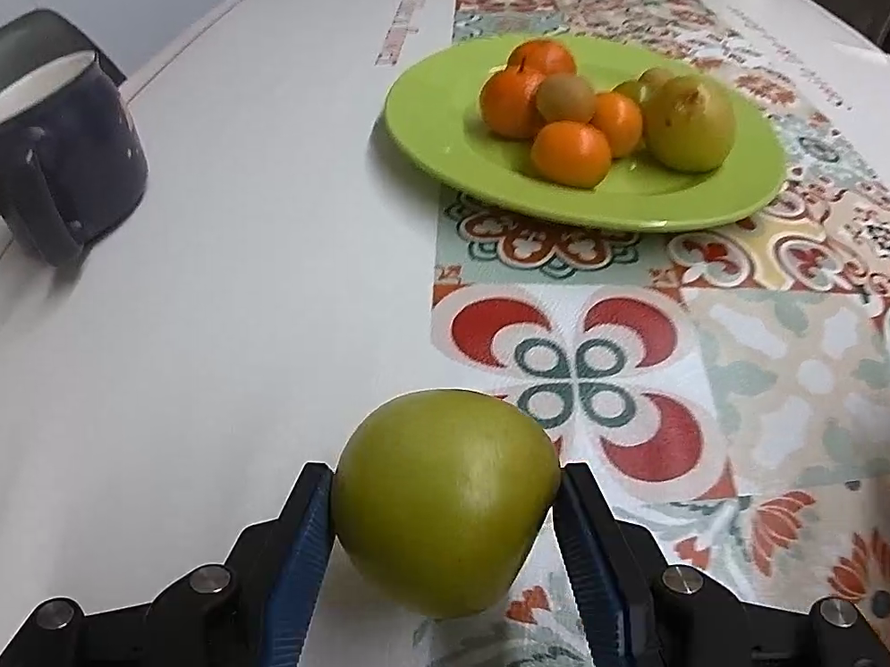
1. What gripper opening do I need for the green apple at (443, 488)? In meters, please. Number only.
0.042
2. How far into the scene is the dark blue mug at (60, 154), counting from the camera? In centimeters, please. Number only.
20.1
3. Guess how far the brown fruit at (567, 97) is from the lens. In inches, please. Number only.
9.1
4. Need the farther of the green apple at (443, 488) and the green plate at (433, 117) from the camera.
green plate
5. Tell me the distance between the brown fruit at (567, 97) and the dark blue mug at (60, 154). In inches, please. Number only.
9.4
